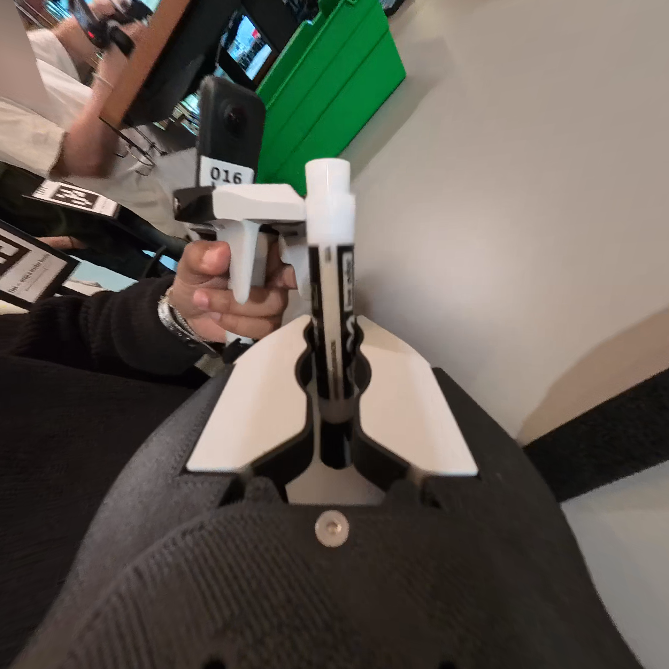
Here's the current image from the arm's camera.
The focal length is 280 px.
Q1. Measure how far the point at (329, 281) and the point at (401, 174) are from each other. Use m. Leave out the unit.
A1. 0.218

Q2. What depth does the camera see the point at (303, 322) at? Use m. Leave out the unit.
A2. 0.121

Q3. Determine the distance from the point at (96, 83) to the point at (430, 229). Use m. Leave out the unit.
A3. 0.936

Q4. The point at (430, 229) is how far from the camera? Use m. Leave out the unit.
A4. 0.211

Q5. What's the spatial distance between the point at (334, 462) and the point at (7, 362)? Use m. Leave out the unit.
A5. 0.307

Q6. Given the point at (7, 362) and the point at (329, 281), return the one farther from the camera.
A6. point at (7, 362)

